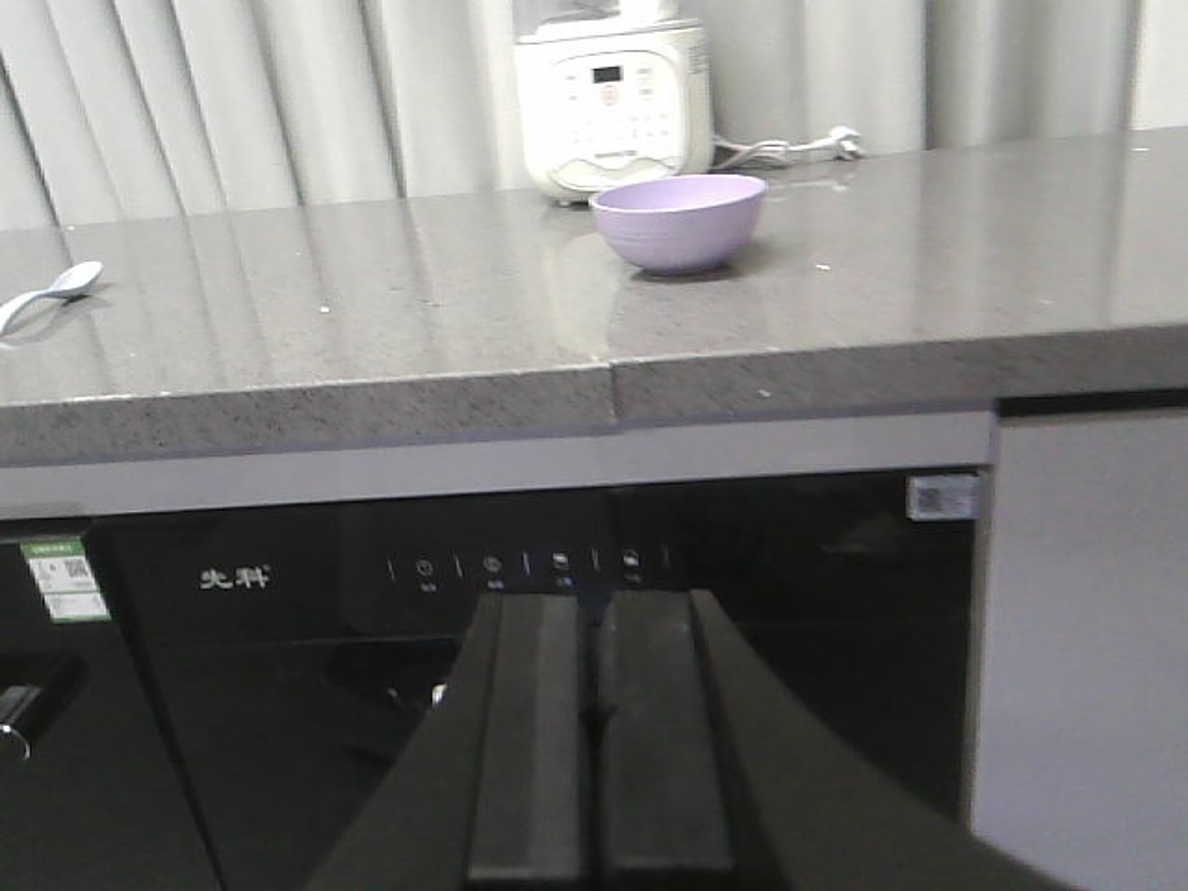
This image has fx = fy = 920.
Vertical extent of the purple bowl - 5.9 cm
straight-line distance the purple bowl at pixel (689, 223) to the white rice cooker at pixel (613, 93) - 32.3 cm
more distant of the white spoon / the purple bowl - the white spoon
